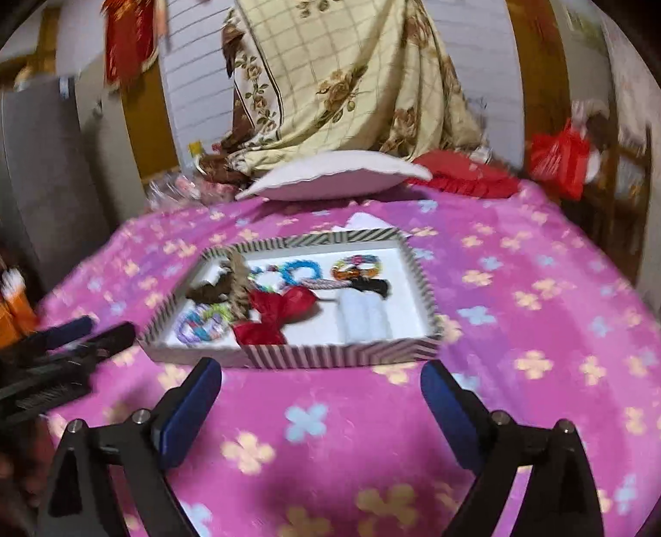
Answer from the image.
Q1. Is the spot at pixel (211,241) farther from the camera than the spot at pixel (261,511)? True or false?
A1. True

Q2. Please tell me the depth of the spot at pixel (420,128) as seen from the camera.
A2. 0.882 meters

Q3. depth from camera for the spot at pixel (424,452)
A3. 0.157 meters

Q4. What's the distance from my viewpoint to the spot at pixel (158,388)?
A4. 0.226 meters

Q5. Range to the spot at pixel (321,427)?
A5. 0.188 meters

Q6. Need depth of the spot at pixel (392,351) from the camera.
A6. 0.221 meters

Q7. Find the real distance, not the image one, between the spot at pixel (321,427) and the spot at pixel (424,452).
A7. 0.087 meters

